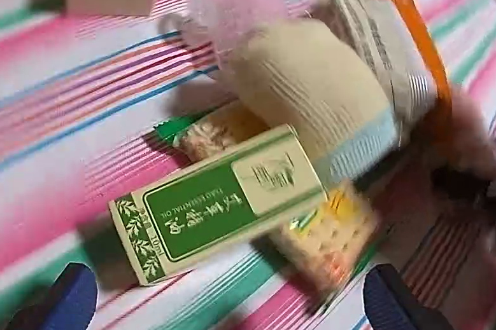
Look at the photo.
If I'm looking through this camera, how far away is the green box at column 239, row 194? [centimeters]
About 13.1 cm

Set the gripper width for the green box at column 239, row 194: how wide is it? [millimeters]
About 30 mm

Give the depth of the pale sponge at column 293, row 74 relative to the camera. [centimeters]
About 14.9 cm

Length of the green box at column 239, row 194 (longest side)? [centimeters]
About 7.0 cm

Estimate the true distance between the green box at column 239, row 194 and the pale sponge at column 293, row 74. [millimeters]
About 53 mm

